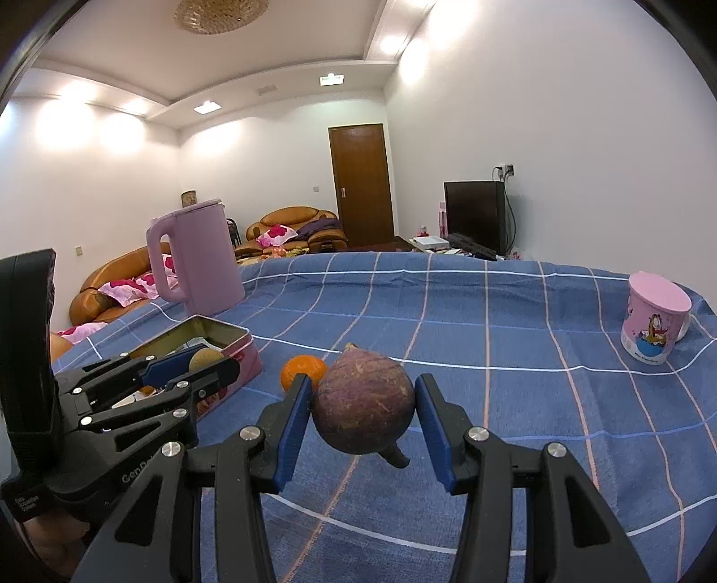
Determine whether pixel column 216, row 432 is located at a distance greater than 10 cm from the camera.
yes
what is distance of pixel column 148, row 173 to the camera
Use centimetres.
~267.9 cm
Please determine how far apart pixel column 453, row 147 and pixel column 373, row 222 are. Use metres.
~2.499 m
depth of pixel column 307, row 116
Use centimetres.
~358.2 cm
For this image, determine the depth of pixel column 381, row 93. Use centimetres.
~355.2 cm
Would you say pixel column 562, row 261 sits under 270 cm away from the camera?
yes
